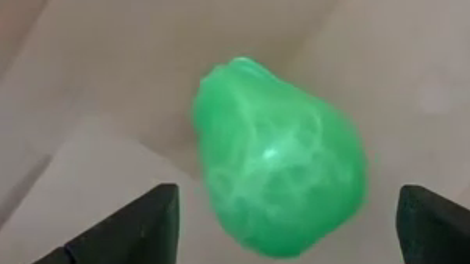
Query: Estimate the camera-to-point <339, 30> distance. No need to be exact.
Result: Around 17 cm
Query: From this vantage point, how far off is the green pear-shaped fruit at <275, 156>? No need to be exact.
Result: Around 13 cm
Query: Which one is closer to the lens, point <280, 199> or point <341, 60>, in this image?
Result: Point <280, 199>
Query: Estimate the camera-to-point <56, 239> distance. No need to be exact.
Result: Around 18 cm
